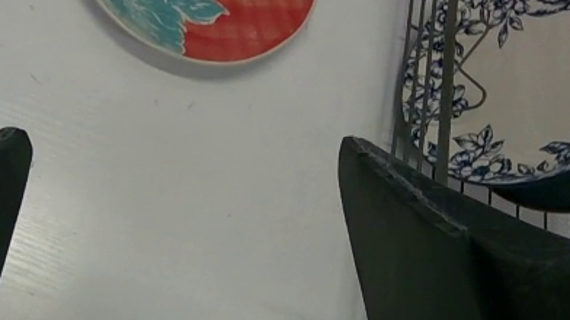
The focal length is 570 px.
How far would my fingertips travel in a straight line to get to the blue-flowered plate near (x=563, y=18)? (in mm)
388 mm
